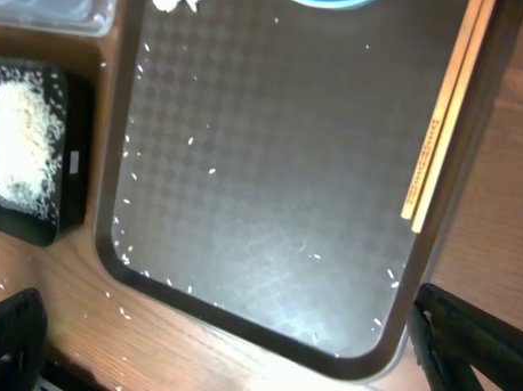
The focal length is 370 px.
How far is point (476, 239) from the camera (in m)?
0.26
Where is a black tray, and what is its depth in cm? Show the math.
Pixel: (295, 87)
Opposite edges: (117, 71), (459, 190)
Size in pixels = sqrt((459 - 117)^2 + (190 - 71)^2) = 362 px
True size: about 31.0 cm
Distance from the camera = focal length * true size / size in pixels = 370 * 31.0 / 362 = 31.7 cm
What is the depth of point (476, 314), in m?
0.07
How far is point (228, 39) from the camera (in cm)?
31.3
